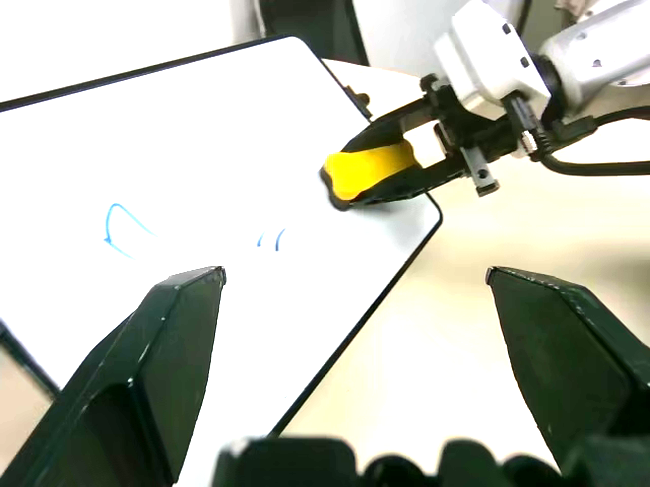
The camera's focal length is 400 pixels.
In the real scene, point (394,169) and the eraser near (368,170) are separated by 0.8 inches, point to point.
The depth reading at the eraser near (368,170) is 10.3 inches.
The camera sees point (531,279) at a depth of 3.4 inches.
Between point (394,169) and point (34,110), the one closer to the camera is point (34,110).
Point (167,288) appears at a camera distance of 3.0 inches.
